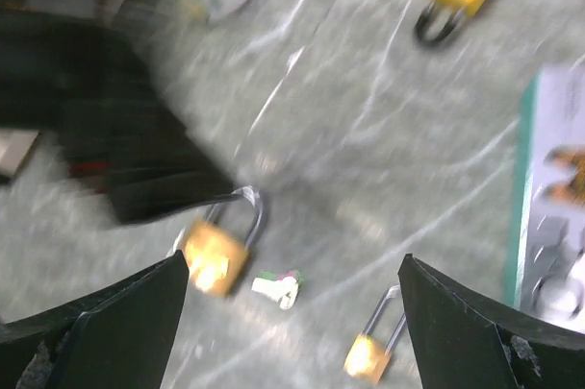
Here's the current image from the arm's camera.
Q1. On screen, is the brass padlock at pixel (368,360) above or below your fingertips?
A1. below

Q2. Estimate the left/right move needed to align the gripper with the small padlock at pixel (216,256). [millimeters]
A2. left 76

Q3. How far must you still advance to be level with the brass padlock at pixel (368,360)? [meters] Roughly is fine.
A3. 0.02

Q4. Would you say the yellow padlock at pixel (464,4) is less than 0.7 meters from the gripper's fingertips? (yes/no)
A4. yes

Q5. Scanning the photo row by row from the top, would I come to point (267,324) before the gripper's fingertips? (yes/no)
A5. no

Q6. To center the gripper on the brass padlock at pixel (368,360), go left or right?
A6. right

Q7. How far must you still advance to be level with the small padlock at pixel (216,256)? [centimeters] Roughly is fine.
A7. 11

